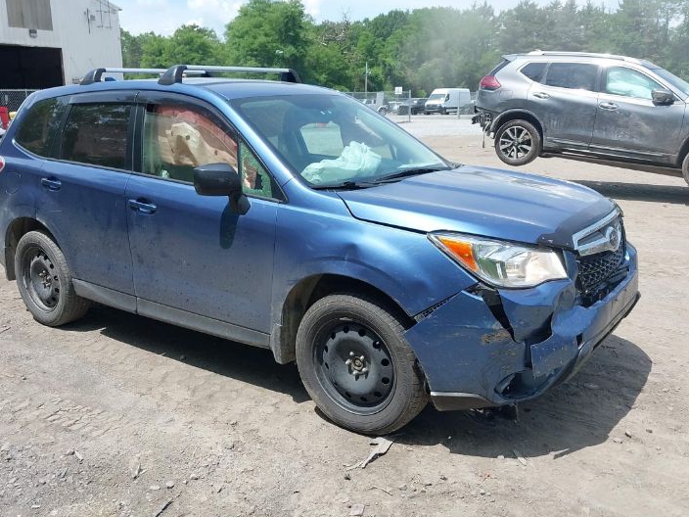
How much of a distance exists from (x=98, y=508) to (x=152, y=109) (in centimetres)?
258

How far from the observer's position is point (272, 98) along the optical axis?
4.54m

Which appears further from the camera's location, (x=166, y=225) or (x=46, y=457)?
(x=166, y=225)

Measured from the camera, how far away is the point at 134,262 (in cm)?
465

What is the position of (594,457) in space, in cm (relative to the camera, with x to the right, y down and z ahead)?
(126, 101, 363)

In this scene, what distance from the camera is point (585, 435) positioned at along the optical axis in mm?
3841

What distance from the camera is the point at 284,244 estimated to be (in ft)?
12.7

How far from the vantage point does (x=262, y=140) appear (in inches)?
162

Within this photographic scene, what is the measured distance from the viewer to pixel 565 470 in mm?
3515

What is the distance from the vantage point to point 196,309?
4.37 meters

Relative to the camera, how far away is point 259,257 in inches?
158

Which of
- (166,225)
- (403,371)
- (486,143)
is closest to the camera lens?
(403,371)

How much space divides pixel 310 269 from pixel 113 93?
87.3 inches

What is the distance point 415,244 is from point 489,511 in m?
1.27

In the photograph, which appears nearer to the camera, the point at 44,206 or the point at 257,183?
the point at 257,183

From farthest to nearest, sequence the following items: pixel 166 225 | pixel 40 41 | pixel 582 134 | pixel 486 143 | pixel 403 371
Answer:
pixel 40 41 > pixel 486 143 > pixel 582 134 > pixel 166 225 > pixel 403 371

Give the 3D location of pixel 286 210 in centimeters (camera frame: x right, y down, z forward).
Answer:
(-32, -27, 391)

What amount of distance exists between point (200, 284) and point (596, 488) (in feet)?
8.05

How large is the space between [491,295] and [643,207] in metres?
8.36

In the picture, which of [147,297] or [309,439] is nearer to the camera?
[309,439]

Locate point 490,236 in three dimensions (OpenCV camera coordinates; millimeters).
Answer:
(700, -106, 3419)

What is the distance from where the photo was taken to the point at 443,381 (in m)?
3.48

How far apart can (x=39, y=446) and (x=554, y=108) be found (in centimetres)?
1017
